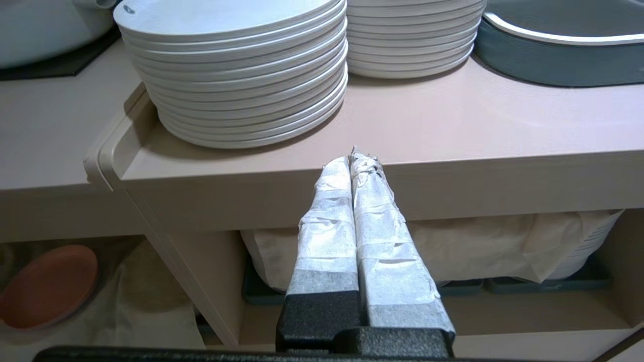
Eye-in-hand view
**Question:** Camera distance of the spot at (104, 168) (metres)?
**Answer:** 0.320 m.

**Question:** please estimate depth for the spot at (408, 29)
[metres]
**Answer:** 0.390 m.

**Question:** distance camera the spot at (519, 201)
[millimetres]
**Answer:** 368 mm.

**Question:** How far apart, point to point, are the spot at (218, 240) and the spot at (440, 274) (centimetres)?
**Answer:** 43.3 cm.

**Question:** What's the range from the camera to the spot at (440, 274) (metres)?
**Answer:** 0.636 m.

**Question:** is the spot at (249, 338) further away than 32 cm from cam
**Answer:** Yes.

